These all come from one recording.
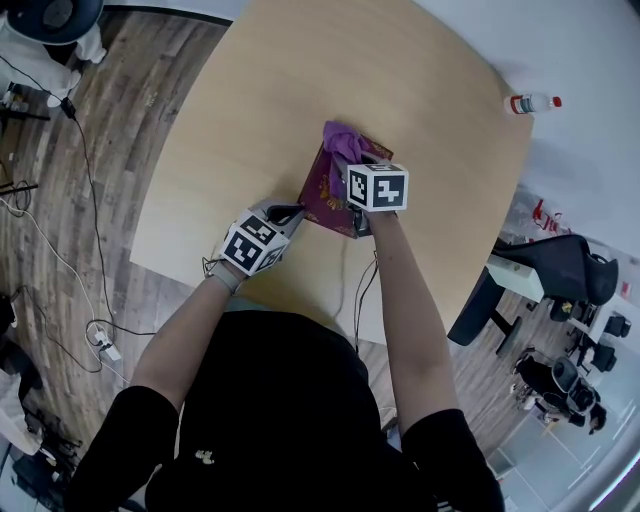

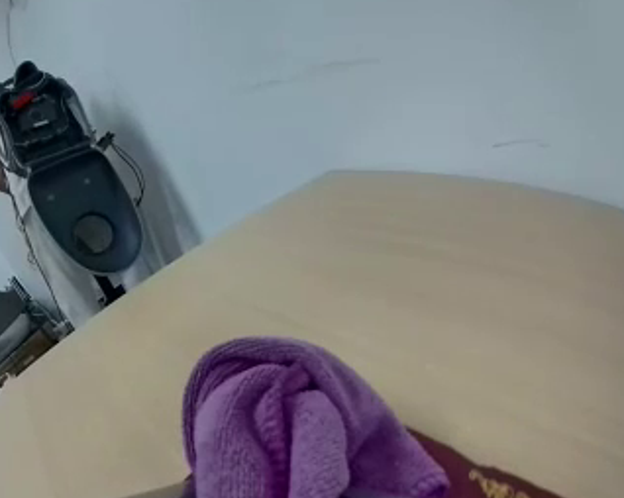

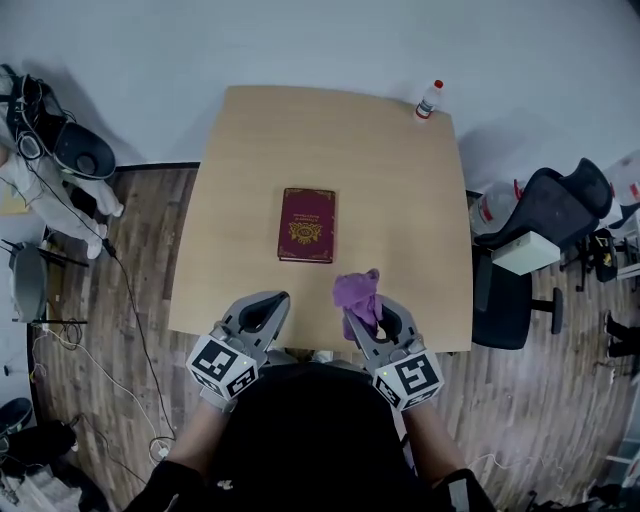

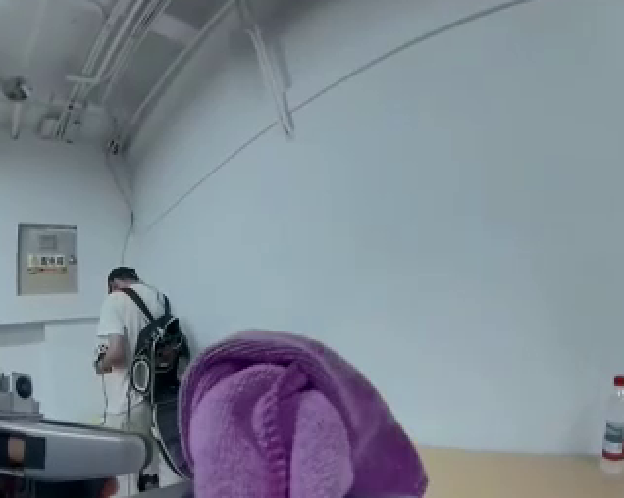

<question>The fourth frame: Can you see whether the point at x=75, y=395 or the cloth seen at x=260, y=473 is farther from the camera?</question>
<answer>point at x=75, y=395</answer>
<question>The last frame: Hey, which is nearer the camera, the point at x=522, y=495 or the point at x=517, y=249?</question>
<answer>point at x=522, y=495</answer>
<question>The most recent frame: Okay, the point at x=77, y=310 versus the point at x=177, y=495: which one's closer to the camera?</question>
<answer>point at x=177, y=495</answer>
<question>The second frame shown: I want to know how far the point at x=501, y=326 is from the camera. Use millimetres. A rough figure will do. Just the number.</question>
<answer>214</answer>
